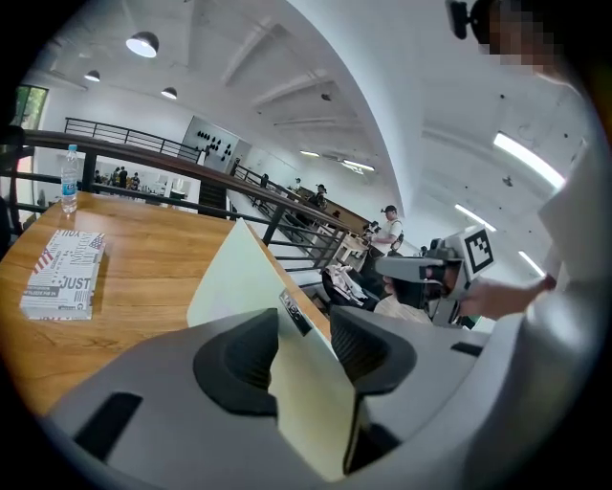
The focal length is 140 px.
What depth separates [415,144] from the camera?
2080mm

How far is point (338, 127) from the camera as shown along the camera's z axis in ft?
12.205

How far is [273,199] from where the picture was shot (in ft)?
3.451

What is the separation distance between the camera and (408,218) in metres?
4.500

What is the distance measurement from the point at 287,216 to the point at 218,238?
290.3 cm

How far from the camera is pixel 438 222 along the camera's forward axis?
3839 millimetres

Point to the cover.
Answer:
[240,277]

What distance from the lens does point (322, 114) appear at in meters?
3.420

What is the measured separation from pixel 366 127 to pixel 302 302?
190.3cm

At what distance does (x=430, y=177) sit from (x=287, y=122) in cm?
536.1

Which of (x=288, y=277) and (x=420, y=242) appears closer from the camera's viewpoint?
(x=288, y=277)

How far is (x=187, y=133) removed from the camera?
398.3 cm

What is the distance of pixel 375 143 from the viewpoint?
156.2 cm

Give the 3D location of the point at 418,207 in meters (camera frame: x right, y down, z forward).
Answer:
(4.050, -1.181, 4.263)

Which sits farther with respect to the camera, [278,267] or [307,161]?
[307,161]

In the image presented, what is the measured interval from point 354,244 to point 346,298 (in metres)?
1.552

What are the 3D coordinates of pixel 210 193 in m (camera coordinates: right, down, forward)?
(-3.511, -1.770, 4.782)

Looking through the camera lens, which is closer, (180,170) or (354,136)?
(180,170)
